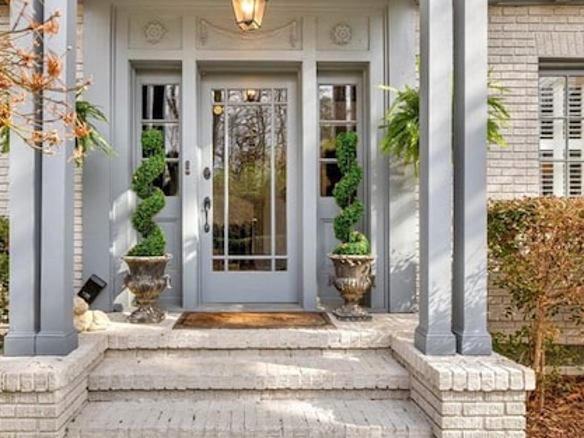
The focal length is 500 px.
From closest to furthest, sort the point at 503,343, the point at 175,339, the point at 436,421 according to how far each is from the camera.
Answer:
the point at 436,421
the point at 175,339
the point at 503,343

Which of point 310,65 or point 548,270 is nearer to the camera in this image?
point 548,270

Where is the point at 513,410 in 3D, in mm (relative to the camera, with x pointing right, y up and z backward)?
(1145, -1001, -2708)

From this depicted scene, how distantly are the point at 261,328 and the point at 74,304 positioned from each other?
1366 mm

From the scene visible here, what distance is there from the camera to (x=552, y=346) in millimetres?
4256

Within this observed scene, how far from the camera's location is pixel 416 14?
15.0 ft

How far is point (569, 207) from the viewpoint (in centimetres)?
352

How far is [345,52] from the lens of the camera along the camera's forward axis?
4.54 m

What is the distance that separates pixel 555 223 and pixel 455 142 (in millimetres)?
949

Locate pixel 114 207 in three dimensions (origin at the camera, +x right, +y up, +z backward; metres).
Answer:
(-1.57, 0.10, -4.31)

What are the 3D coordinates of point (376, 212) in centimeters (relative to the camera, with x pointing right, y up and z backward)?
(74, 6, -455)

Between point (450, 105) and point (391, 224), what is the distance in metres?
1.59

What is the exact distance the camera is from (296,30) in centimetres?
450

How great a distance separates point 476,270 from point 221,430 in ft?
5.57

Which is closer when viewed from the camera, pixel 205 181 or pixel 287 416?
pixel 287 416

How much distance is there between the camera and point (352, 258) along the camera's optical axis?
4.01m

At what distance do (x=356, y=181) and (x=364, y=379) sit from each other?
1.94 m

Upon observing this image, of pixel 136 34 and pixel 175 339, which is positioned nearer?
pixel 175 339

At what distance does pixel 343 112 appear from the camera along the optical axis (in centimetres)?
476

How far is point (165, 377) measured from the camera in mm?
2991

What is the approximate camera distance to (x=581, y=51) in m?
4.67

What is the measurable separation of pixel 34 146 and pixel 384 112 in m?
3.01

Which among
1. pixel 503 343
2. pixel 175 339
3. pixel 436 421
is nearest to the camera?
pixel 436 421
